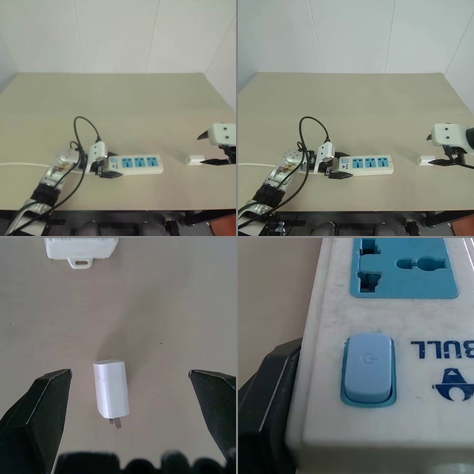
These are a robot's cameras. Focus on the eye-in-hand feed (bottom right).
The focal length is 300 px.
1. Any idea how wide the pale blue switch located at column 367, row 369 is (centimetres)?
Something like 1.3 cm.
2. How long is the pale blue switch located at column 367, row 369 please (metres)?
0.019 m, roughly.
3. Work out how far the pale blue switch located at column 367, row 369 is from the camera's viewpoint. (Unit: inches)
About 2.8 in from the camera.
